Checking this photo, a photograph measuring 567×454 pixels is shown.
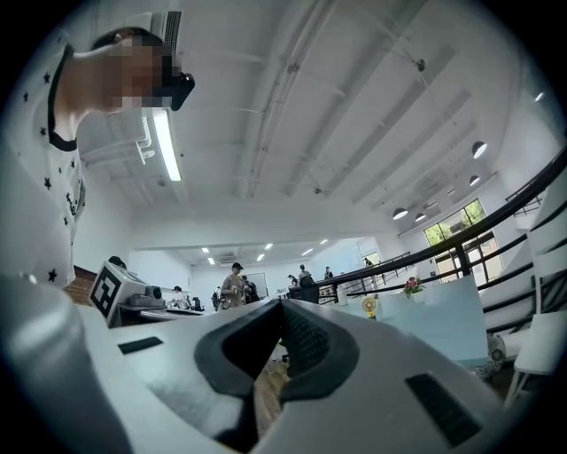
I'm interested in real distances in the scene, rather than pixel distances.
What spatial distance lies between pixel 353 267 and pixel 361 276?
4.123 metres

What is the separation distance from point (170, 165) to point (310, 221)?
3.352m

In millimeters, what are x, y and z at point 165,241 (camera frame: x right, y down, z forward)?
(-2475, 216, 2245)

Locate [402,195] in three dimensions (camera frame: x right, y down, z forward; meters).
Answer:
(4.923, -1.482, 4.352)

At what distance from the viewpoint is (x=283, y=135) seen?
220.6cm

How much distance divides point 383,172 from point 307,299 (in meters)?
4.474

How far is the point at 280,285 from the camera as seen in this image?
5367 millimetres

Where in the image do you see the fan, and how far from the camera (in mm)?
[370, 307], 511 mm

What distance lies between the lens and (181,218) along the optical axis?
2.548m

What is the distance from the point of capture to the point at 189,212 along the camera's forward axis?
265.9cm

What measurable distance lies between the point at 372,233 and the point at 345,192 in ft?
6.351

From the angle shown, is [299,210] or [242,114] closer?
[242,114]

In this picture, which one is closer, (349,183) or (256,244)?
(256,244)

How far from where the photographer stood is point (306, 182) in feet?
11.670

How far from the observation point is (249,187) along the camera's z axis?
3.018m

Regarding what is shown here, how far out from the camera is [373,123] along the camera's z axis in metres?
2.181

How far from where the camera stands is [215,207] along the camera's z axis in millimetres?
2950

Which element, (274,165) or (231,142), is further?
(274,165)
